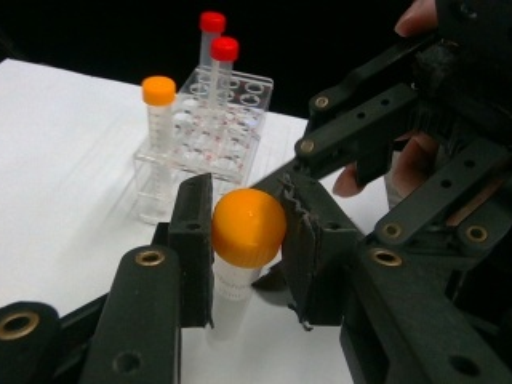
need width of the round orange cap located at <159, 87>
0.020m

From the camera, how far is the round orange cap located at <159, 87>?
0.219m

